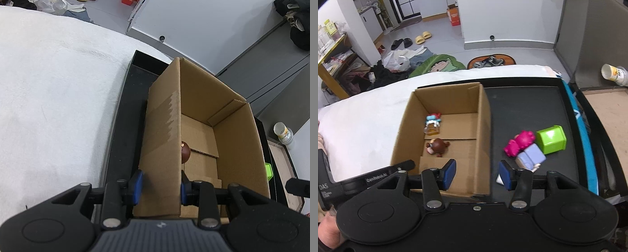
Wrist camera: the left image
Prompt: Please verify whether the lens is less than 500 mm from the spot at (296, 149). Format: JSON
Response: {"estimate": false}

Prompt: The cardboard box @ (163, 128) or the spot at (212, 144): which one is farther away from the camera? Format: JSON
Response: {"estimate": "spot at (212, 144)"}

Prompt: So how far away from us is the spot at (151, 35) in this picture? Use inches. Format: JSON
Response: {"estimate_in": 48.5}

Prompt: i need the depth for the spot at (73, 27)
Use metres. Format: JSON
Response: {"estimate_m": 0.272}

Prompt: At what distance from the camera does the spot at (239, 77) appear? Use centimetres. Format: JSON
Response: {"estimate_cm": 126.7}

